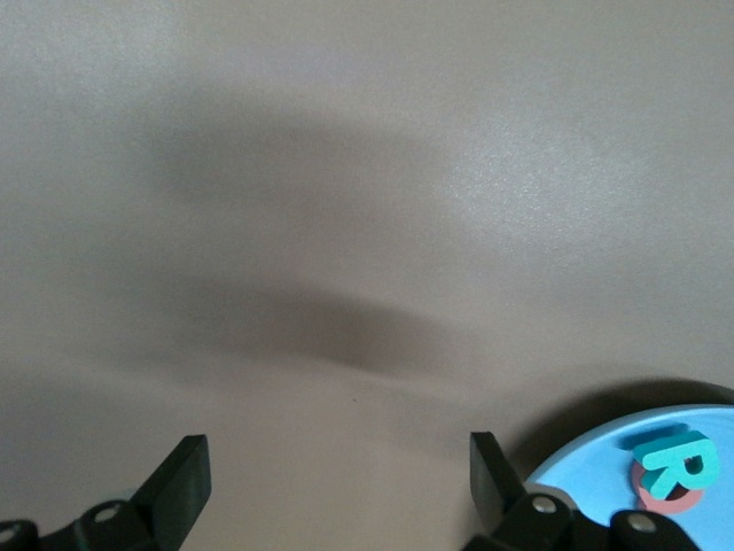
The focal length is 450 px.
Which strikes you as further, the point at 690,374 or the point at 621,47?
the point at 690,374

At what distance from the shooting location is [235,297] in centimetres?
21.6

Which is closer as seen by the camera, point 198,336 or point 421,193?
point 421,193

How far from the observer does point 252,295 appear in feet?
0.706

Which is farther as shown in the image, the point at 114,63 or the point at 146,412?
the point at 146,412

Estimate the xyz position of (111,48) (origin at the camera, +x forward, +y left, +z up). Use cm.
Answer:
(19.2, 11.3, 10.0)

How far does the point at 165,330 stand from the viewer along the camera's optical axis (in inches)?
8.71

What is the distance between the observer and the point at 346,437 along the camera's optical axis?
0.231m

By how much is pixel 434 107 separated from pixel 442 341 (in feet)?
0.355

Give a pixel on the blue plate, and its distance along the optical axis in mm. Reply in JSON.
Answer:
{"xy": [596, 482], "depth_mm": 222}

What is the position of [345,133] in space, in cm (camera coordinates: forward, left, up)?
(19.6, 1.1, 6.3)

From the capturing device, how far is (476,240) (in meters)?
0.205

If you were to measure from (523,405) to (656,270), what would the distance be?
90 millimetres

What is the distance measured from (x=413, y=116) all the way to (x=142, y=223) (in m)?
0.135

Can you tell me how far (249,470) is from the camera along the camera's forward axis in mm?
238

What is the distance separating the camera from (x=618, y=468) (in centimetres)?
22.1

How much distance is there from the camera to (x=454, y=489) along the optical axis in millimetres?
236

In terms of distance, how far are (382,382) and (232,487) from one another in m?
0.104
